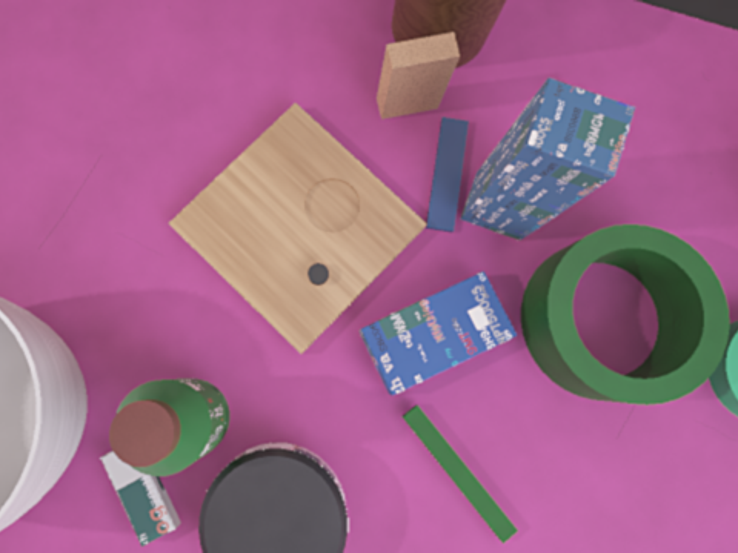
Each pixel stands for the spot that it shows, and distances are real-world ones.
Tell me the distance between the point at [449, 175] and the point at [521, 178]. 98 mm
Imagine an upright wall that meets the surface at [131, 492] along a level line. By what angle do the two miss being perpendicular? 0 degrees
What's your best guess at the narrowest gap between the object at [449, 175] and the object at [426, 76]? 8 mm
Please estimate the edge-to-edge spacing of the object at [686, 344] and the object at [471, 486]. 77 mm
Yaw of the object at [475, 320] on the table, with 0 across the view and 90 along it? 26 degrees
